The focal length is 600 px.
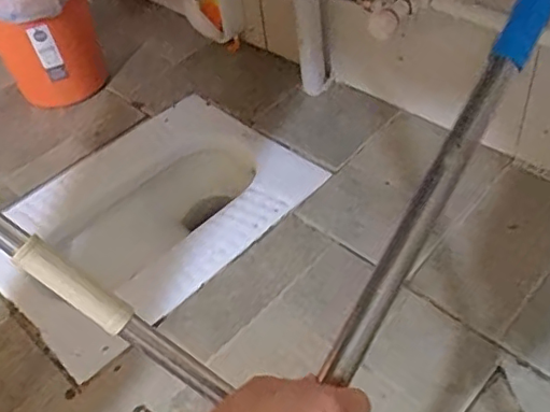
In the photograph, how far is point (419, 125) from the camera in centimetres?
110.4

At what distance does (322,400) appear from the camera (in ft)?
1.278

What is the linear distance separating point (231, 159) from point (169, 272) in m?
0.287

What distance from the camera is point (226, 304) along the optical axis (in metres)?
0.909

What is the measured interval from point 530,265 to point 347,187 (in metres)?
0.317

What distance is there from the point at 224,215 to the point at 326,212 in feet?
0.563

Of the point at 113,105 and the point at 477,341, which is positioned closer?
the point at 477,341

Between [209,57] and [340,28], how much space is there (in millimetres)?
378

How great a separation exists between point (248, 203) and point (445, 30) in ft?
1.405

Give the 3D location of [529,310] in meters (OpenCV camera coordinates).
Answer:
(0.351, 0.144, 0.837)

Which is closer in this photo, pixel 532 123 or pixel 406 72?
pixel 532 123

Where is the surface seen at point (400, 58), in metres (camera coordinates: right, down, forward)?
(0.226, -0.265, 1.074)

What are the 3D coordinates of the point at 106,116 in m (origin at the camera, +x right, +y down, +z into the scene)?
(-0.349, -0.185, 1.245)

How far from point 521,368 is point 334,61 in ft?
2.154

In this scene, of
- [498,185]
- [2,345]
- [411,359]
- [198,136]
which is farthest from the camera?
[198,136]

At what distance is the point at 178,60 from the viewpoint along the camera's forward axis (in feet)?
4.528

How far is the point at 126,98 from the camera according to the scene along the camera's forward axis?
1269 mm

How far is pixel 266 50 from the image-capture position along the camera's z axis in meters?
1.354

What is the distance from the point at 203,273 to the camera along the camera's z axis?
953mm

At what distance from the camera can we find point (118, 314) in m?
0.430

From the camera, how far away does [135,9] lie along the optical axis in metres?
1.602

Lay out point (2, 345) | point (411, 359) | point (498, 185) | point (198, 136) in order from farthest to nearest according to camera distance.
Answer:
point (198, 136)
point (498, 185)
point (2, 345)
point (411, 359)
